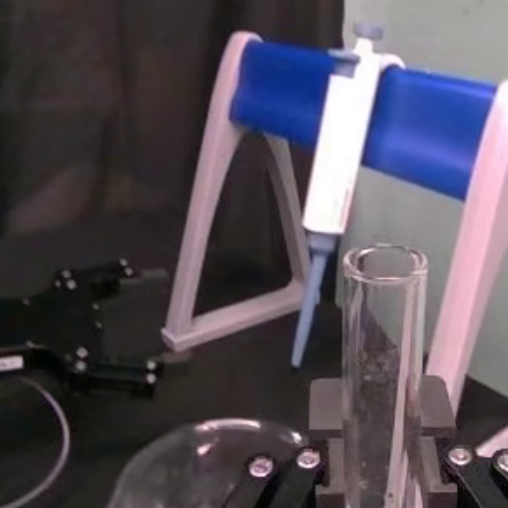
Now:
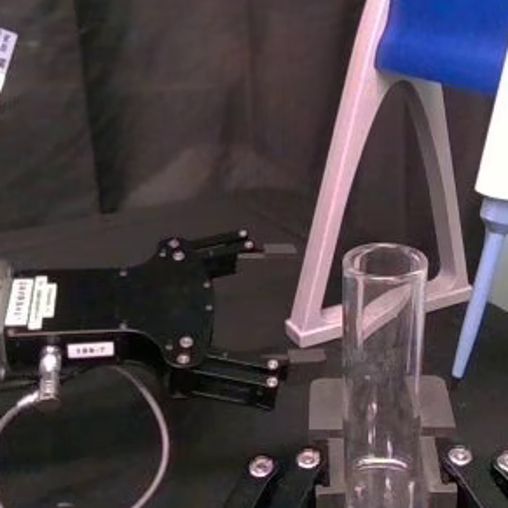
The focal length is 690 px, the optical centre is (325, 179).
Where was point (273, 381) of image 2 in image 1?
[151, 378]
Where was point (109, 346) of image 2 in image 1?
[18, 360]
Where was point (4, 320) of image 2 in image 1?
out of view
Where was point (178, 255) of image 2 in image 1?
[71, 284]
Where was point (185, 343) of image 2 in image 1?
[81, 353]
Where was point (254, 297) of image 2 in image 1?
[133, 310]
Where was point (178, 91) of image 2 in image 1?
[56, 123]
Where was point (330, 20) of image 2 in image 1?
[196, 56]
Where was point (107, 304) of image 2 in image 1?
[15, 327]
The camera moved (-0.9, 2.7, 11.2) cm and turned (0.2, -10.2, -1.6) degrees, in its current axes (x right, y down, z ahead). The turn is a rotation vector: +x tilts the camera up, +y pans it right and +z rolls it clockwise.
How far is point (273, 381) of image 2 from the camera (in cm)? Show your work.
In image 1: (151, 378)
Lens distortion: small
With the camera's turn undone = (151, 378) rotated by (-0.2, 10.2, 1.6) degrees = (272, 372)
Shift in y = 372 - 381 = -9 px, too small to triangulate
Estimated depth: about 32.9 cm
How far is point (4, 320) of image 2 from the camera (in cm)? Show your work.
In image 1: out of view, so can't triangulate
Estimated depth: about 31.5 cm
